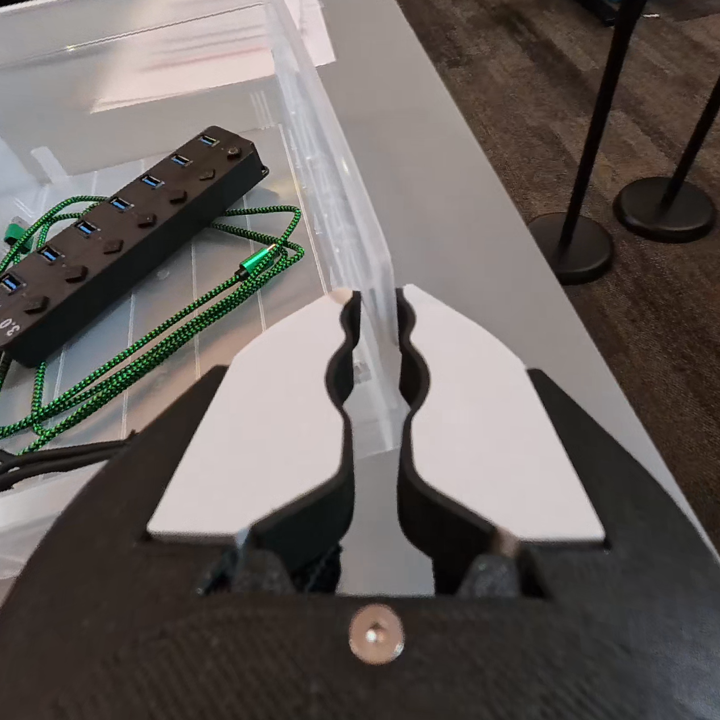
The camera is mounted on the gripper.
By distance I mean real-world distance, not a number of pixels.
how far between the point at (581, 252) and the point at (366, 687)
Roughly is fine.
approx. 49 inches
how far between the point at (420, 712) and the point at (457, 390)
Roughly is fine.
approx. 2 inches
how far between the point at (163, 285) and the point at (635, 209)
Roughly is fine.
approx. 51 inches
Please tell me the depth of the point at (581, 252) as seen from the camera. Roughly is fine.
approx. 44 inches
distance from camera to the point at (366, 687)? Roughly is fine.
approx. 2 inches
What's the distance from my viewpoint to the point at (70, 533)? Roughly is fine.
approx. 3 inches
Which is closer to where the photo was taken from, the point at (457, 390) or the point at (163, 285)?
the point at (457, 390)
Guess how far the point at (635, 209) is from the lens. Roughly is fine.
approx. 46 inches
